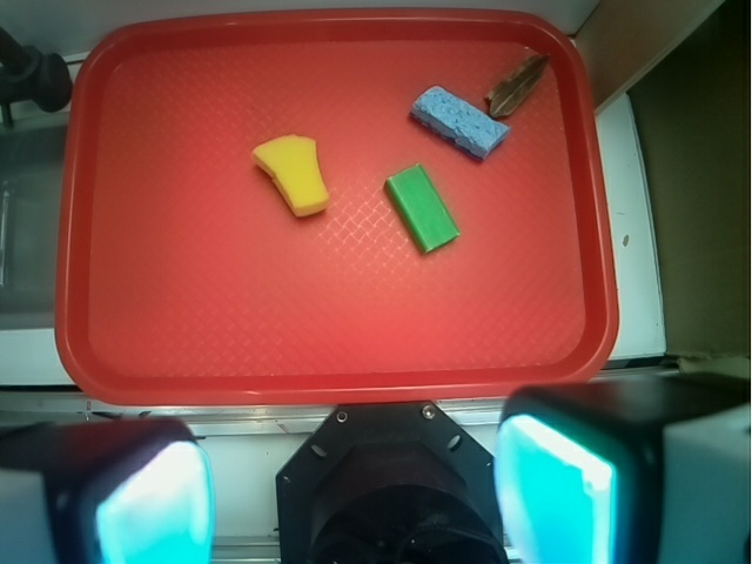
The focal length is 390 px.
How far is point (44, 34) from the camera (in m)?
0.30
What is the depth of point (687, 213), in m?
0.27
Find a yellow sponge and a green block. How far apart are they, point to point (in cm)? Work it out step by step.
Yellow sponge: pixel (294, 173), depth: about 28.9 cm
Green block: pixel (422, 208), depth: about 29.2 cm
Gap across the image: about 10.0 cm
Depth gap = 29.2 - 28.9 = 0.3 cm
Distance = sqrt(gap across the image^2 + depth gap^2) = sqrt(10.0^2 + 0.3^2) = 10.0 cm
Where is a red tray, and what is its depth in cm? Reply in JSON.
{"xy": [329, 388], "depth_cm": 27.1}
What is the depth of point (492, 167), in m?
0.31
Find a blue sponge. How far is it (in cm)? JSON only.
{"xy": [460, 121], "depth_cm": 29.6}
